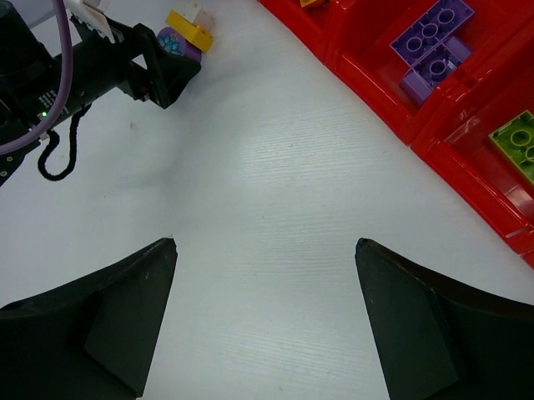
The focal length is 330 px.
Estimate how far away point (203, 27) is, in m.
0.430
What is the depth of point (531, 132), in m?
0.252
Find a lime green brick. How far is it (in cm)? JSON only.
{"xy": [514, 137], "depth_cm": 25.7}
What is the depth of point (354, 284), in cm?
33.3
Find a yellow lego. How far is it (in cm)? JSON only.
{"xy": [193, 33], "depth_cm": 41.5}
